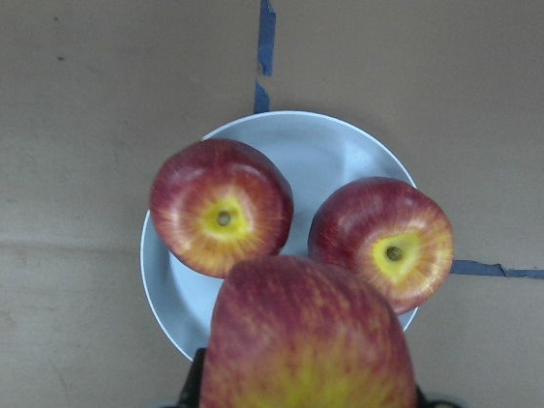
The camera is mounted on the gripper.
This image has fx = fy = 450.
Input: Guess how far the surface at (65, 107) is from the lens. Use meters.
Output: Roughly 0.280m.
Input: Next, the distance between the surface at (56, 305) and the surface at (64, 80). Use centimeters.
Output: The distance is about 14.8cm.
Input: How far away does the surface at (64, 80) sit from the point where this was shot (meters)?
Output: It's 0.278m away.
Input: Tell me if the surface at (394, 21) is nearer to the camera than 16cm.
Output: no
